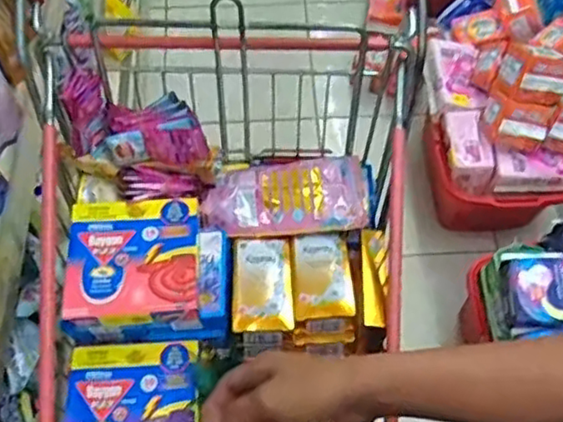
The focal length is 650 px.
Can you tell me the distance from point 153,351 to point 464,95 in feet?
3.29

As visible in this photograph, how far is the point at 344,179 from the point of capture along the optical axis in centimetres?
78.3

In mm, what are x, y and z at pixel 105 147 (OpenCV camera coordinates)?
(-202, -73, 753)

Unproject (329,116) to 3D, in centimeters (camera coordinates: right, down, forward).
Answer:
(5.8, -11.4, 78.6)

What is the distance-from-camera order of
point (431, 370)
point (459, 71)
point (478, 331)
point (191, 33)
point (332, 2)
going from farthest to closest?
point (332, 2)
point (459, 71)
point (478, 331)
point (191, 33)
point (431, 370)

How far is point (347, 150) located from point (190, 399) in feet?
1.17

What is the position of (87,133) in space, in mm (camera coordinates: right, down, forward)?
(-221, -89, 750)

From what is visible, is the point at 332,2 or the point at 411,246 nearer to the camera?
the point at 411,246

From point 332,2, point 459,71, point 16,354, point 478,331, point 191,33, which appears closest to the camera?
point 191,33

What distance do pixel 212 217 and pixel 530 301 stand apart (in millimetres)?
628

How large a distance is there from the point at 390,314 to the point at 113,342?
0.994ft

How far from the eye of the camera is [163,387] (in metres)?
0.68

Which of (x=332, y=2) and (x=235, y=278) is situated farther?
(x=332, y=2)

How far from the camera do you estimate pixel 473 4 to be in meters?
1.84

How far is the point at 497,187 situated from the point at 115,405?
1020mm

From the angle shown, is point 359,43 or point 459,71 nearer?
point 359,43

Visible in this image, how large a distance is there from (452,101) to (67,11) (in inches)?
31.99

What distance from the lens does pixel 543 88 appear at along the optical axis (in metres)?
1.31

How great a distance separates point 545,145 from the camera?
1.37 metres

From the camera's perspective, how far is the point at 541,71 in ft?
4.18

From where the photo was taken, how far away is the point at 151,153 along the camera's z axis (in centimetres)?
73.3

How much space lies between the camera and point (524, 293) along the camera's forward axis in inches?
43.74

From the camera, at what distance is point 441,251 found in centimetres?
160.9
